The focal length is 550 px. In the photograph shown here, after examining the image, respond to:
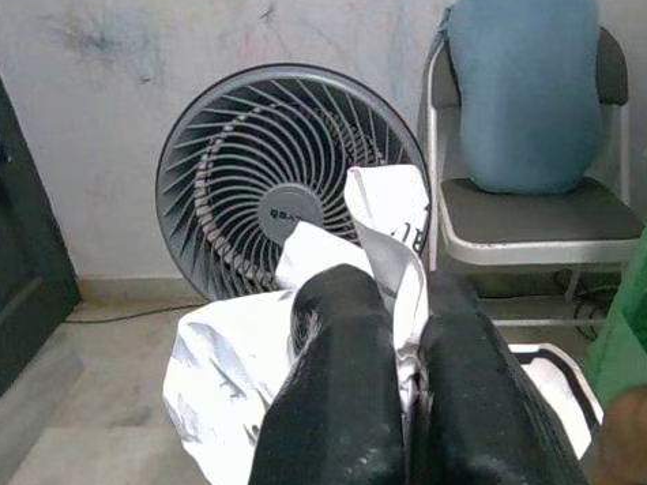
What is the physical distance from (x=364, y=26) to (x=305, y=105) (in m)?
0.796

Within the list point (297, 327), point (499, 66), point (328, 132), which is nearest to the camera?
point (297, 327)

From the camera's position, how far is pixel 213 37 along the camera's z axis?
1253 millimetres

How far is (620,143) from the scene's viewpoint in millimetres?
1136

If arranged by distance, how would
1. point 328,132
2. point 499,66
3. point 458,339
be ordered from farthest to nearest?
point 499,66
point 328,132
point 458,339

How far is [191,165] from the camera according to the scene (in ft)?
1.694

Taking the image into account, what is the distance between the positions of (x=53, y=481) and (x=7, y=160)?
0.660 meters

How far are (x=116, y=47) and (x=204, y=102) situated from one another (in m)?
0.925

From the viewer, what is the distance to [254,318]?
0.342 ft

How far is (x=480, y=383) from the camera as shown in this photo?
0.064 meters

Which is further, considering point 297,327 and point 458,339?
point 297,327

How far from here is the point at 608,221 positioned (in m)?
1.009

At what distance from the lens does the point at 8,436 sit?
3.873 feet

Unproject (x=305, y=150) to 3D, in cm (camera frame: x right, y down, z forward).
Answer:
(-1.6, -8.3, 50.9)

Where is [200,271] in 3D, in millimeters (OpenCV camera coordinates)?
(-120, 30, 550)

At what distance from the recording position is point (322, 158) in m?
0.508

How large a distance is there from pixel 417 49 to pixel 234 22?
1.315 ft

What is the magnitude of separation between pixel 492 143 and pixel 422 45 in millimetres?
272

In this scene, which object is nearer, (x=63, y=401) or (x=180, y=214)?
(x=180, y=214)

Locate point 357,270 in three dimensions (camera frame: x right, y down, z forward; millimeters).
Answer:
(6, 5, 91)

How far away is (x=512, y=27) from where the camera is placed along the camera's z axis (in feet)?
3.494

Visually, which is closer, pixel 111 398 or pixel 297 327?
pixel 297 327

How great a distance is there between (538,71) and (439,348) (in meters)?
1.134
